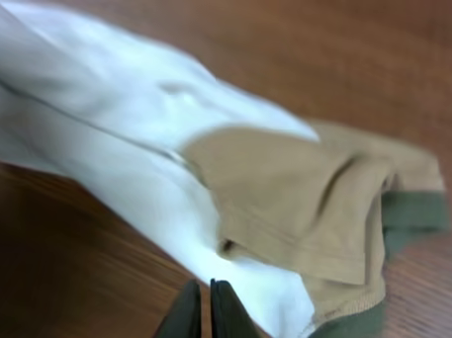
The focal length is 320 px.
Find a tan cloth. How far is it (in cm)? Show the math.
Pixel: (298, 188)
Edges: (195, 142), (383, 244)
Apparent span = sqrt((383 - 195)**2 + (244 - 142)**2) = 214 px
True span ~ 10.0 cm
Depth = focal length * true span / apparent span = 320 * 10.0 / 214 = 15.0 cm
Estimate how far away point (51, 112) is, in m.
0.174
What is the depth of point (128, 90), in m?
0.172
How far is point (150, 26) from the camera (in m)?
0.184
